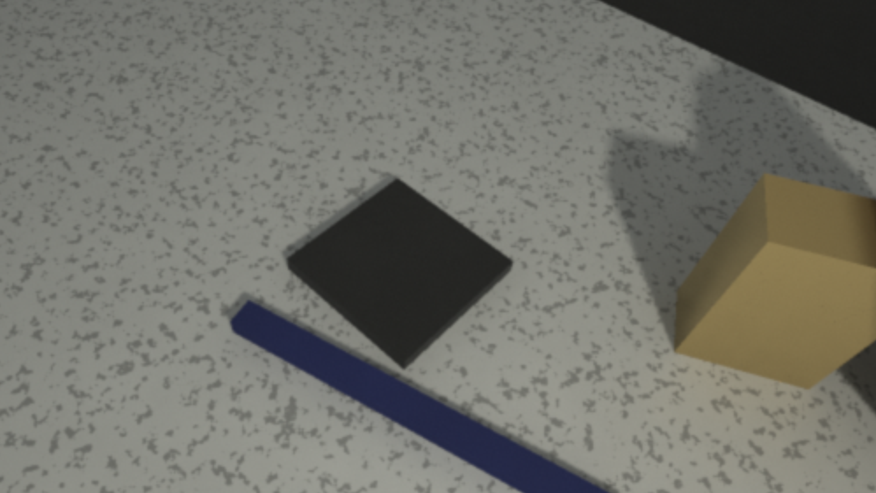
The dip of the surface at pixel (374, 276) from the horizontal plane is 0°.
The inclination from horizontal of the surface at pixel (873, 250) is 0°.
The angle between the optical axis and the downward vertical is 39°.
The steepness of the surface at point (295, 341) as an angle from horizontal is 0°.
